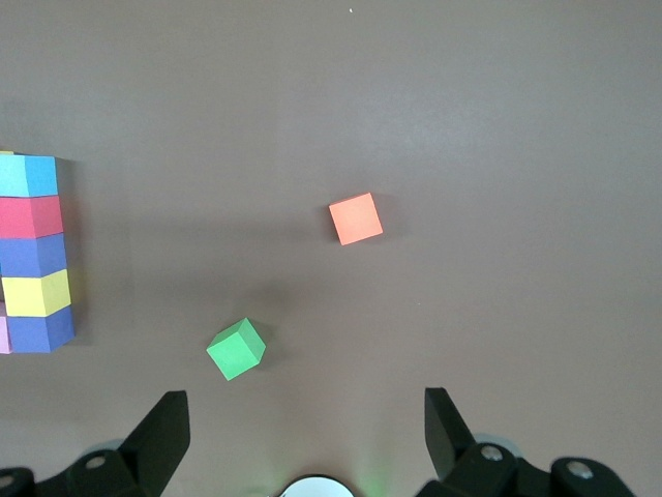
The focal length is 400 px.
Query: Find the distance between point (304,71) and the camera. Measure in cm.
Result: about 58.7 cm
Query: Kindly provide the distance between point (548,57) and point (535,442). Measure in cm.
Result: about 63.2 cm
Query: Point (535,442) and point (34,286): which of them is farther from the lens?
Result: point (535,442)
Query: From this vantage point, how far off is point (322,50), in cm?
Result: about 58.0 cm
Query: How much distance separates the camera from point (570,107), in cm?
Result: about 58.7 cm
